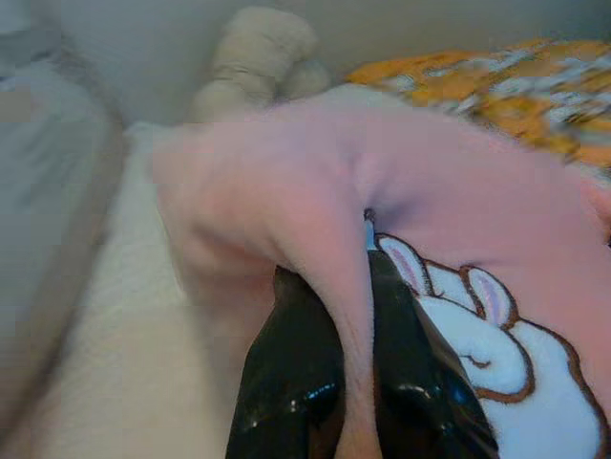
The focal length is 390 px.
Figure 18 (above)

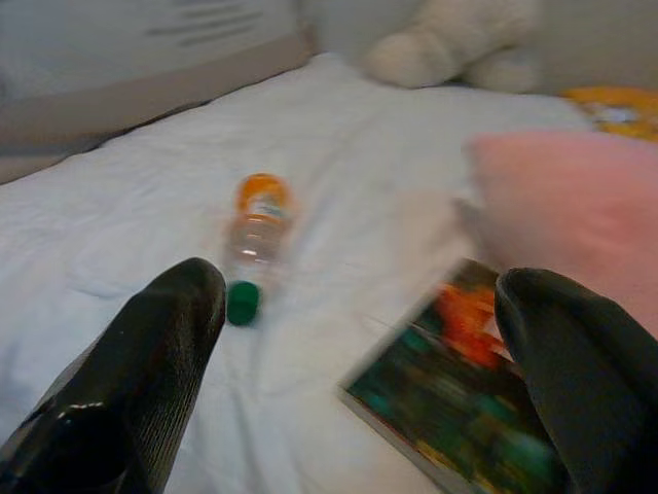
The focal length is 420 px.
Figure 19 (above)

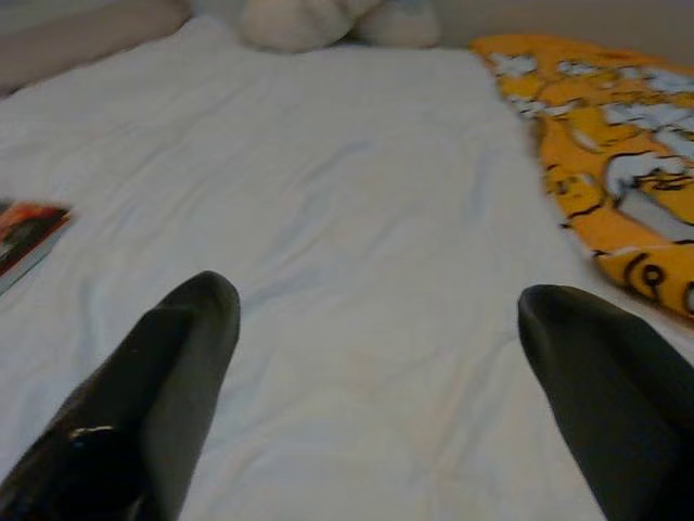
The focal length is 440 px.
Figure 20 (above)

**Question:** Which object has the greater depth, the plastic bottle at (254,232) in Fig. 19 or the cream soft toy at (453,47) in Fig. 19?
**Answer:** The cream soft toy

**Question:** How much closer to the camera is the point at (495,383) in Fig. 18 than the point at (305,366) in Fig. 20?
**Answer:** 18.9 cm

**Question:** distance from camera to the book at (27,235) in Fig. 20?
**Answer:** 35.3 cm

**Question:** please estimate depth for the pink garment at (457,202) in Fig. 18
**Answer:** 13.1 cm

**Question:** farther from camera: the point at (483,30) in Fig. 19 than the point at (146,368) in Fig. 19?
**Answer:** Yes

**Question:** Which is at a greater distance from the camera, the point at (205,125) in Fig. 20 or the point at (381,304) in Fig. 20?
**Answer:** The point at (205,125) in Fig. 20

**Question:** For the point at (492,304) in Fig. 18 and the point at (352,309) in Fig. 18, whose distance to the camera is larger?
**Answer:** The point at (492,304) in Fig. 18

